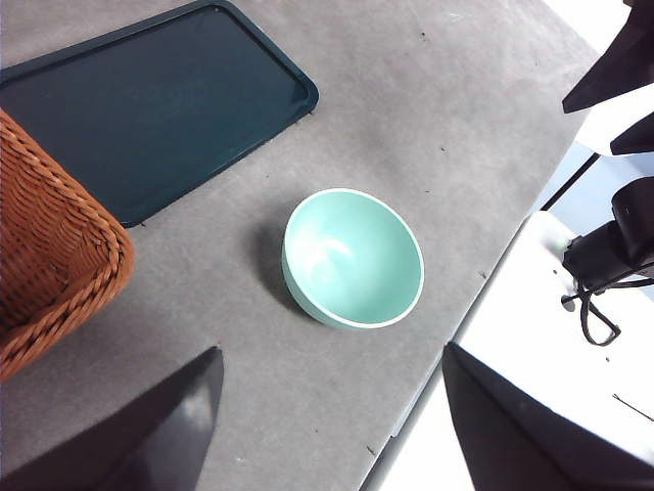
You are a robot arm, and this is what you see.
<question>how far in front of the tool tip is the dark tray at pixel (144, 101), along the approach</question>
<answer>32.3 centimetres</answer>
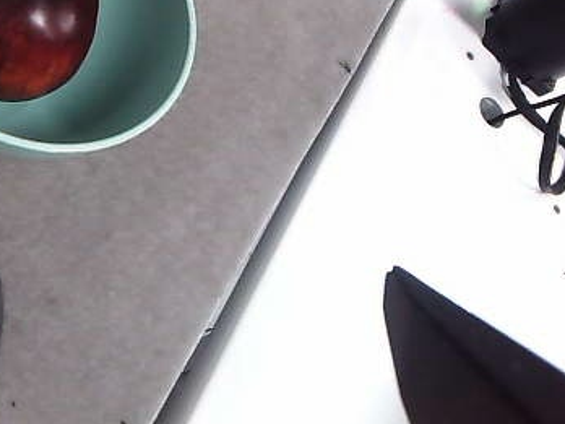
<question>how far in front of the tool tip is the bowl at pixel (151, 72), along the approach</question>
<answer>17.5 centimetres</answer>
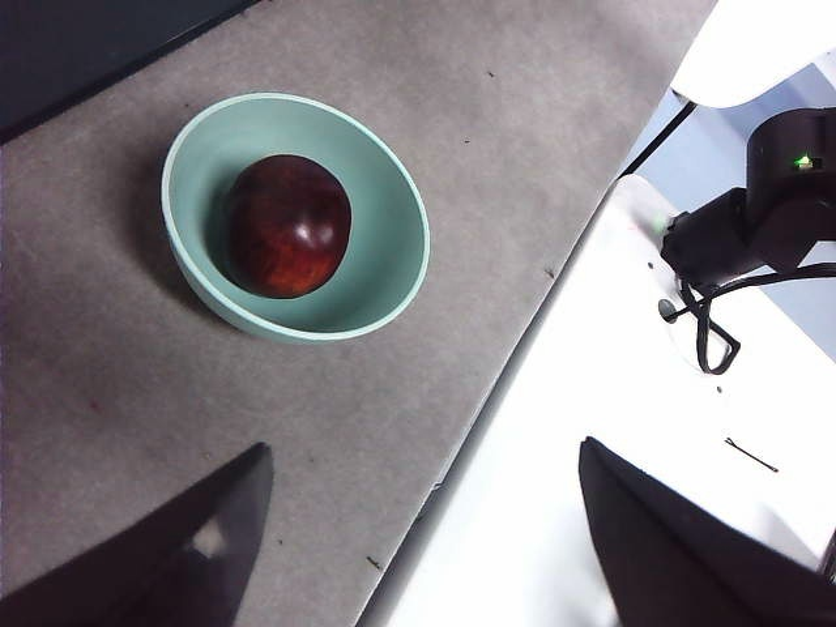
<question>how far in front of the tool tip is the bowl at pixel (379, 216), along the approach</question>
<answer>20.5 centimetres</answer>
